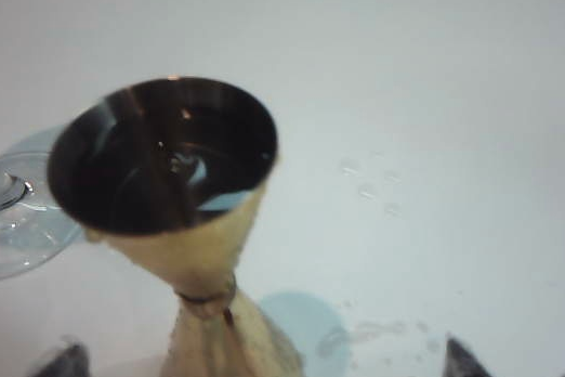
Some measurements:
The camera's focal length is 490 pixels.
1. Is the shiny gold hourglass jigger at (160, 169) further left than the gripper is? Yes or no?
Yes
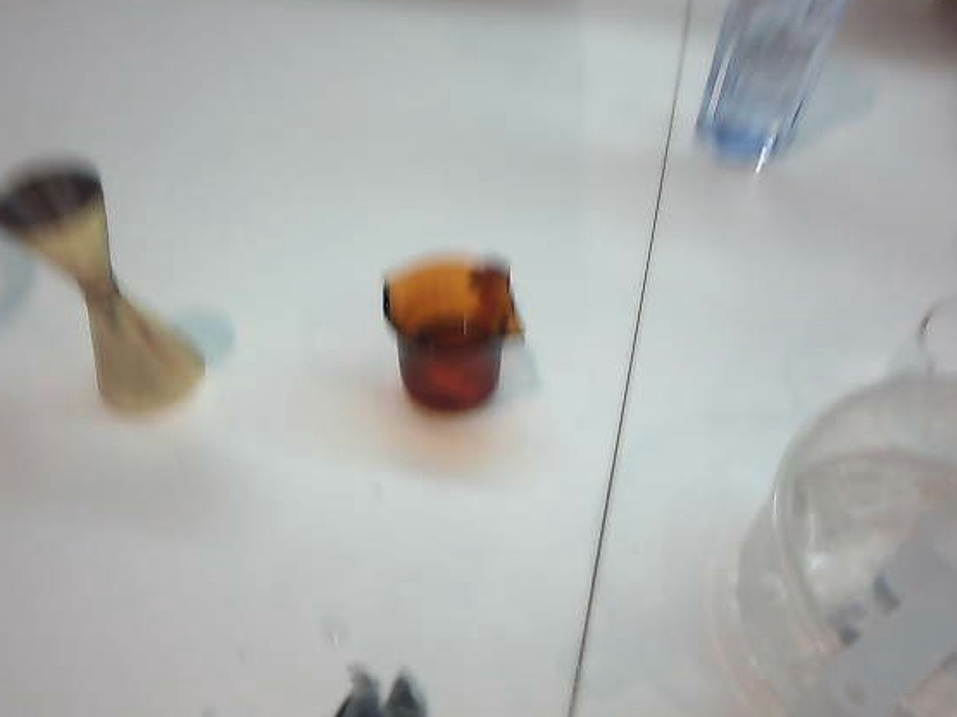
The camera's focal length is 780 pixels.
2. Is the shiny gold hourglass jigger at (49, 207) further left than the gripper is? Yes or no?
Yes
